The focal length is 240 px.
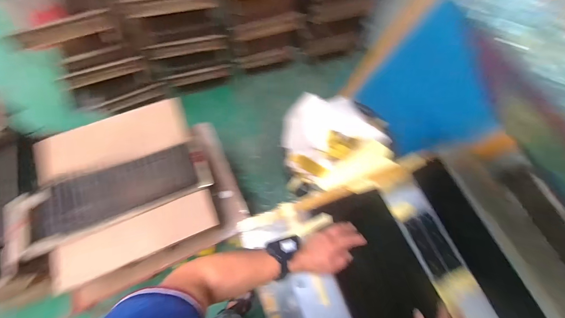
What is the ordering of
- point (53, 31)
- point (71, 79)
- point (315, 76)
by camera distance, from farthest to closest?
point (315, 76), point (71, 79), point (53, 31)

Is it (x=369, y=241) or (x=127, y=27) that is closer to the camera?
(x=369, y=241)

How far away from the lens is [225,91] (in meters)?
1.704

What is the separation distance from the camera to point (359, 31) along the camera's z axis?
1564 mm

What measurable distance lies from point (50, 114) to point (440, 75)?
1.971m

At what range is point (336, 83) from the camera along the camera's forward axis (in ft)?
5.936

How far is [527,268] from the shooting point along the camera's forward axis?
61.6 cm

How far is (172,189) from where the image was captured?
0.671 metres

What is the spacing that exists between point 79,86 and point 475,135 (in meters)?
1.910

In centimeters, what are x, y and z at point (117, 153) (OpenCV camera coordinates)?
(-61.7, -2.0, 90.4)

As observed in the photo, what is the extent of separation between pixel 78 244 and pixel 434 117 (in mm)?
1435

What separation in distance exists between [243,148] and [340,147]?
1.096 meters

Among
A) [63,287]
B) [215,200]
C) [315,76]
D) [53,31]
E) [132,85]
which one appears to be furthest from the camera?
[315,76]

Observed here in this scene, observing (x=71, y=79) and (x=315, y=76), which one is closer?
(x=71, y=79)

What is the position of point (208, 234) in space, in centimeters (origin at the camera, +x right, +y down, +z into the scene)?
(-28.9, 29.4, 93.8)

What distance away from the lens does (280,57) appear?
5.785 ft

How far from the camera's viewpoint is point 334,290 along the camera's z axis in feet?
1.860

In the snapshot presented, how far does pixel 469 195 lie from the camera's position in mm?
689

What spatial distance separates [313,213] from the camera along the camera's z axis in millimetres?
641

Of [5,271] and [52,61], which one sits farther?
[52,61]

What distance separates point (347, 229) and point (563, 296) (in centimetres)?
54.0

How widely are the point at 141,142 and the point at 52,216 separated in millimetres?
382

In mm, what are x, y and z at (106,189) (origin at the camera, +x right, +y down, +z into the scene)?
(-482, 85, 661)
